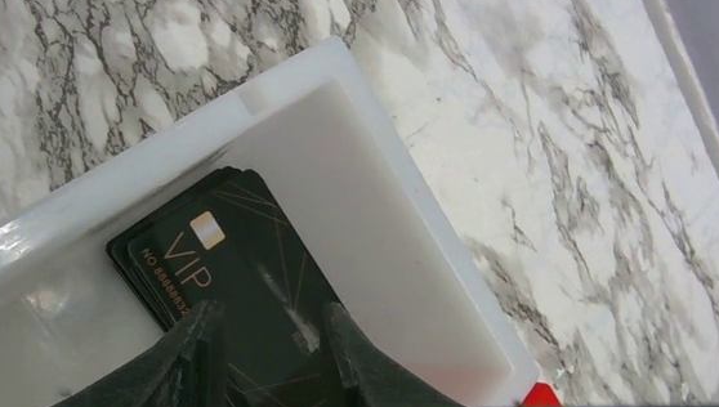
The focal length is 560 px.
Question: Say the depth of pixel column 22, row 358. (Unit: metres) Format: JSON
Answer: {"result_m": 0.159}

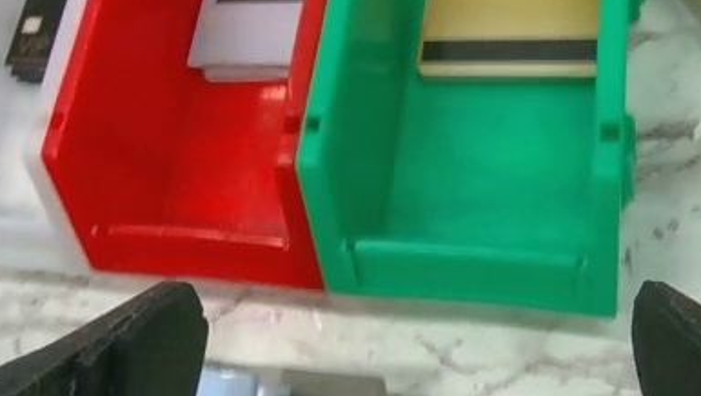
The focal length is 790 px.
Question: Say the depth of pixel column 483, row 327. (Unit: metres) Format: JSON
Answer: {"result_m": 0.338}

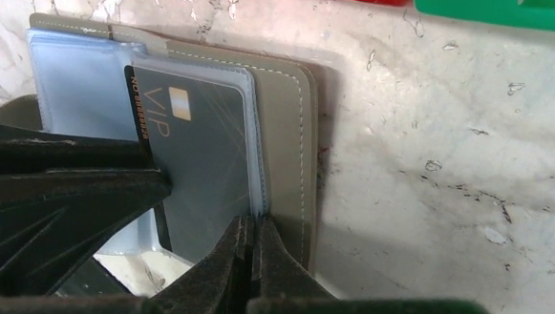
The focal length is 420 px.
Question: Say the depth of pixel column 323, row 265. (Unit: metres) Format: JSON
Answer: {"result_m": 0.144}

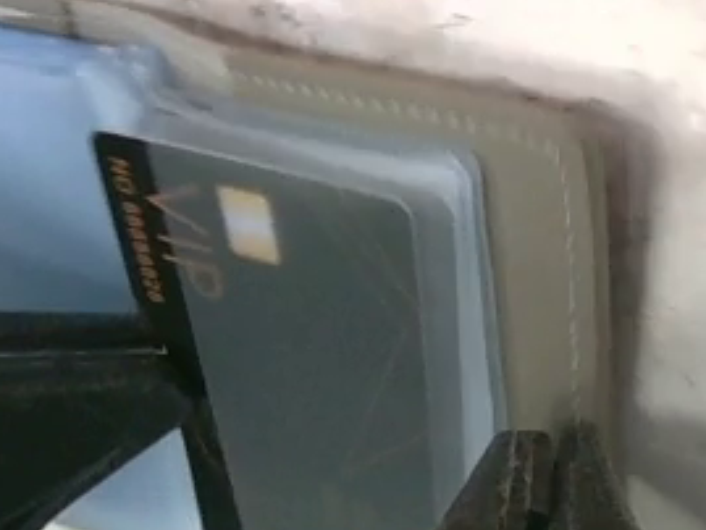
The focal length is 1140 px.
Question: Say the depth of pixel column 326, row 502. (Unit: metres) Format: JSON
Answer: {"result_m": 0.187}

